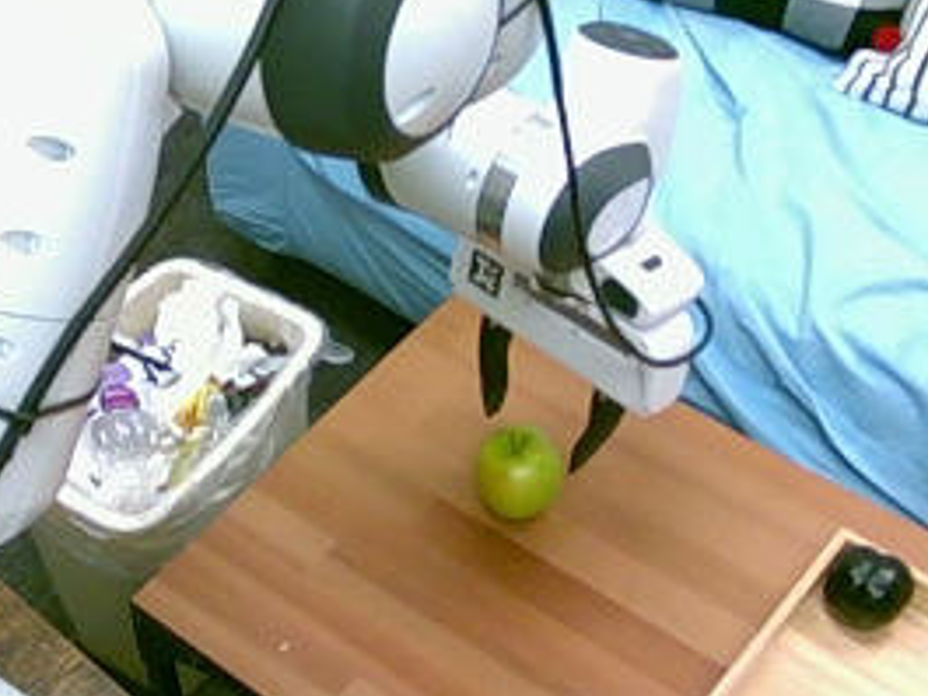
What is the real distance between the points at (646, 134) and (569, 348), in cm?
19.9
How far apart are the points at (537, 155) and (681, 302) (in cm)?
17.8
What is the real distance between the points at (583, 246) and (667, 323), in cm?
14.8
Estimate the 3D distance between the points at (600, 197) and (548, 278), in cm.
6.0
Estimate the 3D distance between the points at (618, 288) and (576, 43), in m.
0.168
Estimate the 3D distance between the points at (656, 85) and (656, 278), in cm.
14.2
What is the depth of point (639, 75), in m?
0.854
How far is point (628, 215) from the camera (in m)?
0.858
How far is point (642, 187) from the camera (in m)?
0.851
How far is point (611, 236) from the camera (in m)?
0.852
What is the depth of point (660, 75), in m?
0.860
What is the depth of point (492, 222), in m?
0.848
